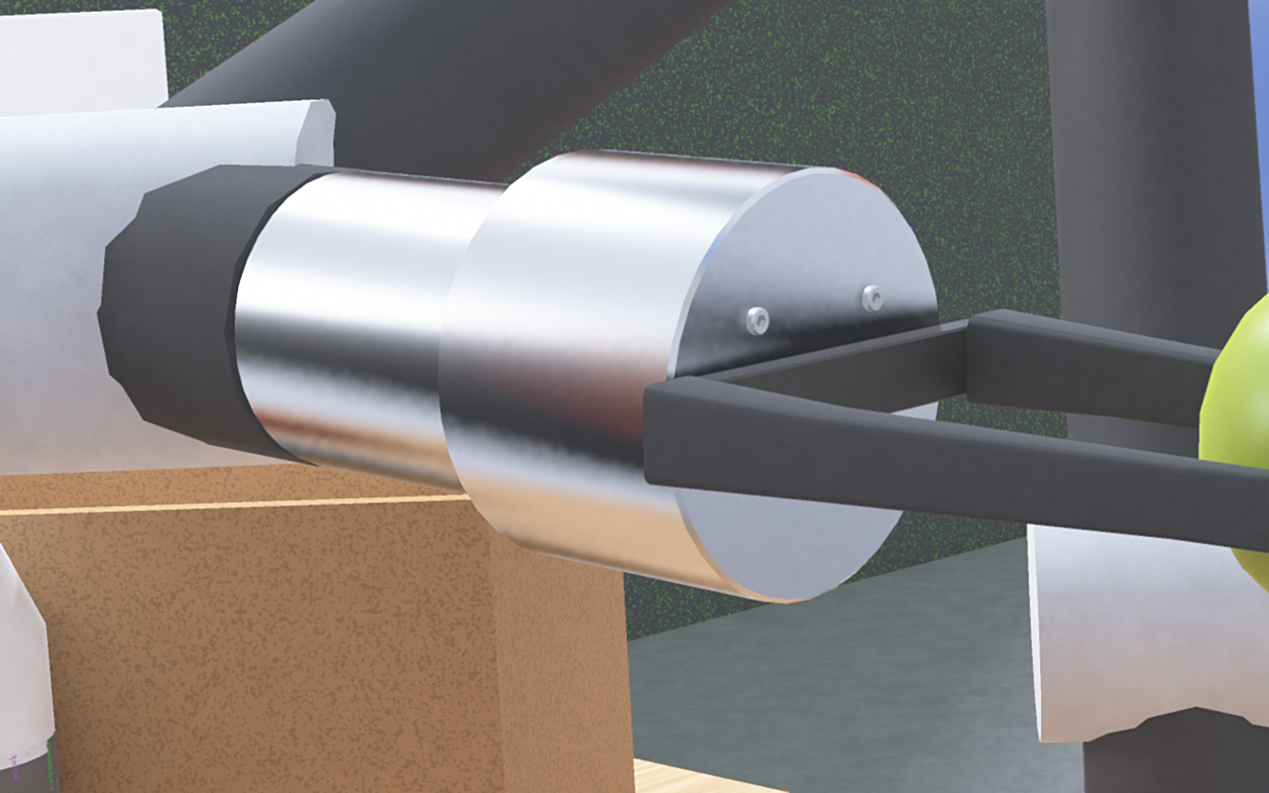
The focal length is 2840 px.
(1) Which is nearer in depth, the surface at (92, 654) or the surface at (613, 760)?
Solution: The surface at (92, 654)
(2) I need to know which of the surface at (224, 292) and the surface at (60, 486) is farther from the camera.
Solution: The surface at (60, 486)
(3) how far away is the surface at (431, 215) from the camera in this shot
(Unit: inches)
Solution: Approximately 22.4 in
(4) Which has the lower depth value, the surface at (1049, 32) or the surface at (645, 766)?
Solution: The surface at (1049, 32)
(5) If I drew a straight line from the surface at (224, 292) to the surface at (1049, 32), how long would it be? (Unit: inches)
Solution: Approximately 15.9 in
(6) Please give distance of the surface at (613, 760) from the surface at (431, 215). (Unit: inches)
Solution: Approximately 26.6 in
